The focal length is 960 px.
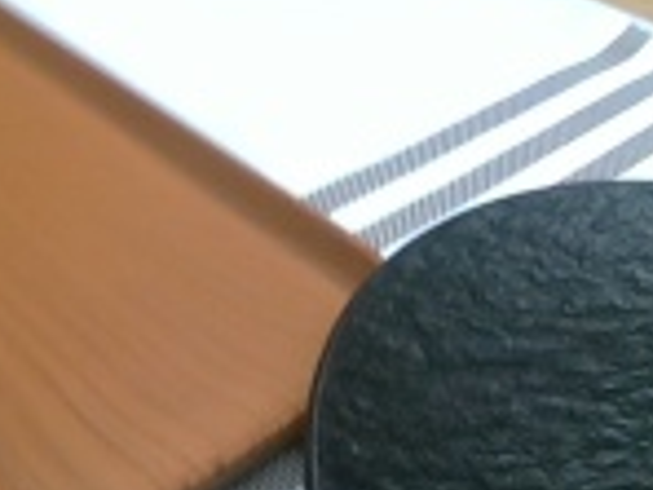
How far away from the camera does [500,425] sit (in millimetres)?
214

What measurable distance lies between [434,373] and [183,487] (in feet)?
0.20

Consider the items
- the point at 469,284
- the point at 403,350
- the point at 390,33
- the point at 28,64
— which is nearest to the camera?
the point at 403,350

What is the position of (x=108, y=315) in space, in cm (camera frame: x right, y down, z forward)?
(-5.6, 1.8, 24.5)

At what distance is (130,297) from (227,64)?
5.74 inches

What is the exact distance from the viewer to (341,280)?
0.26 m

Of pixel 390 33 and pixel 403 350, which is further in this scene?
pixel 390 33

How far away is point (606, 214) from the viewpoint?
0.27m

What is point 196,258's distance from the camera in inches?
10.48

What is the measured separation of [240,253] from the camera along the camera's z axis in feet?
0.89

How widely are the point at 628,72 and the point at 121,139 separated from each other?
21.0 centimetres

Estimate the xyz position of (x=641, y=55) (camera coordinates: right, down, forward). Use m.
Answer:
(0.134, -0.081, 0.407)

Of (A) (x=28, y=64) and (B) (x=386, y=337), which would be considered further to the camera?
(A) (x=28, y=64)

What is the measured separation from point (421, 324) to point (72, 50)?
0.590 ft

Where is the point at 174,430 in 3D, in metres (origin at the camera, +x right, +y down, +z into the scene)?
(-0.034, 0.041, 0.217)

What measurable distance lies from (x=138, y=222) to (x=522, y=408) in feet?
0.40

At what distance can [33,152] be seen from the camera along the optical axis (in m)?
0.30

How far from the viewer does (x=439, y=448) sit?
0.20m

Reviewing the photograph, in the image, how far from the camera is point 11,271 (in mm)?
256

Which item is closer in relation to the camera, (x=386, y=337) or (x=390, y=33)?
(x=386, y=337)

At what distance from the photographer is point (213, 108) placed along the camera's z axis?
34.2 cm

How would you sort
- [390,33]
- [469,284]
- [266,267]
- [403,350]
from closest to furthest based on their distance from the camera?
[403,350] < [469,284] < [266,267] < [390,33]
